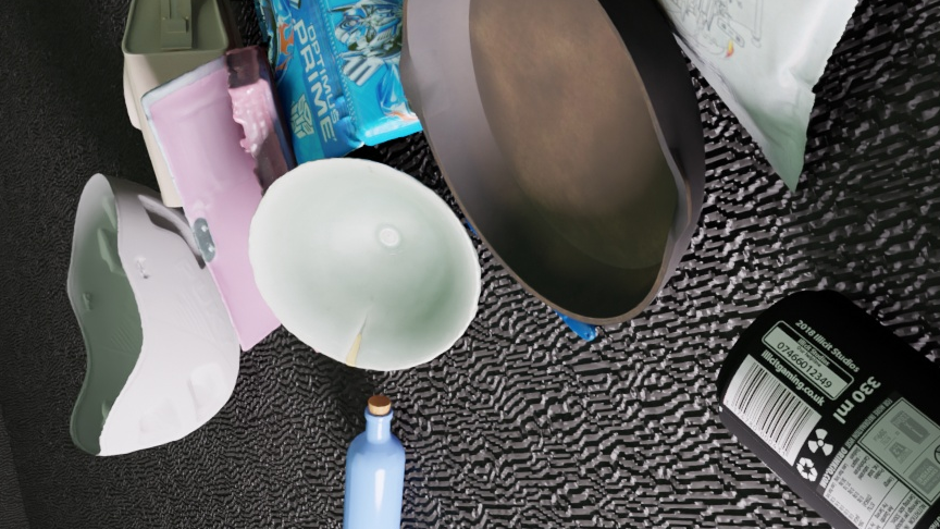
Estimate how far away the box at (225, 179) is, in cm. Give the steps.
Endpoints: (178, 76), (279, 326)
Physical span ≈ 20.8 cm
Span in pixels = √((279 − 178)² + (326 − 76)²) = 270 px
Focal length ≈ 1000 px
Distance = focal length × physical span ÷ span in pixels = 1000 × 20.8 ÷ 270 = 77.0 cm
